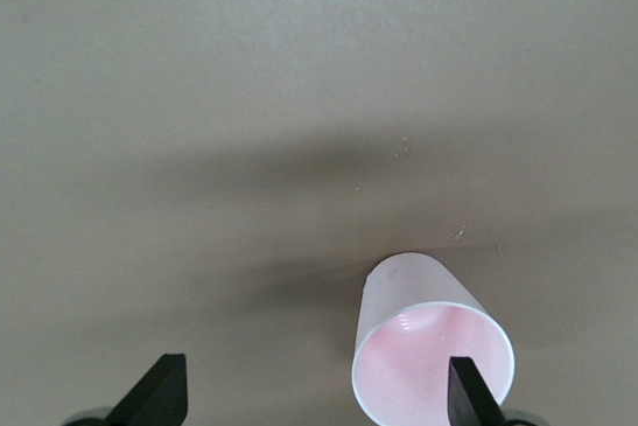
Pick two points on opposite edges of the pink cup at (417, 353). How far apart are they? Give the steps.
Physical size ~ 7.7 cm
Edge pixels: (362, 407), (475, 299)
Apparent size = sqrt((475 - 362)**2 + (407 - 299)**2) = 156 px
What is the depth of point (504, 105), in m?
0.254
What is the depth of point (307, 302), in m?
0.285
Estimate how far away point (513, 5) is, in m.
0.239
